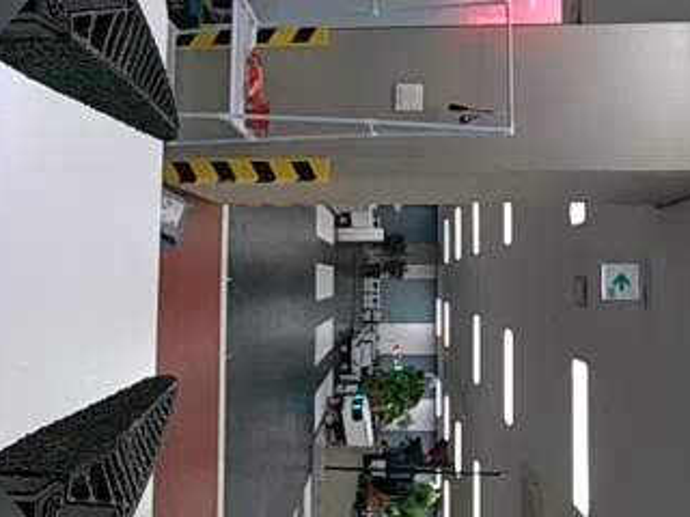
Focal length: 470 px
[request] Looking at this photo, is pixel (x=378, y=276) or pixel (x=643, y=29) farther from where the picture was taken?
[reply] Pixel (x=378, y=276).
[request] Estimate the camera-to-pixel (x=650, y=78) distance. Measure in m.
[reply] About 1.97 metres.
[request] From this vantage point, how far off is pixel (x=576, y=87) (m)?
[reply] About 2.00 metres.
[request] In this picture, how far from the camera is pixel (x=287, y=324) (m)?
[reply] About 5.03 metres.
